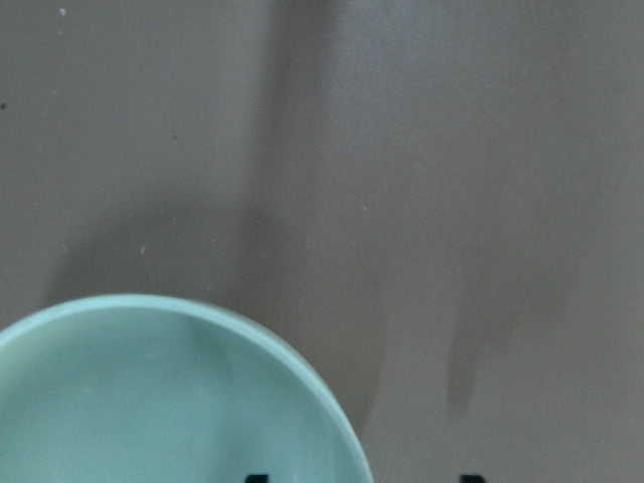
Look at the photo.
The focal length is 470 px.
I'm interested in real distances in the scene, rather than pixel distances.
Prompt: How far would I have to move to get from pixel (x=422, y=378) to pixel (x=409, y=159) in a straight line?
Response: Approximately 8.5 centimeters.

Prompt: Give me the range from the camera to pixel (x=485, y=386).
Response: 17.9 centimeters or so.

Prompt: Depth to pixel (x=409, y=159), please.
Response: About 17.7 centimeters.

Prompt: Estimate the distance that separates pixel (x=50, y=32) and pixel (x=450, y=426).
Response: Close to 21.8 centimeters.

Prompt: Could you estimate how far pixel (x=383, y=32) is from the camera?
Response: Estimated at 17.5 centimeters.

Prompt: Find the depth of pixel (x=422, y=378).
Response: It's roughly 18.0 centimeters from the lens.

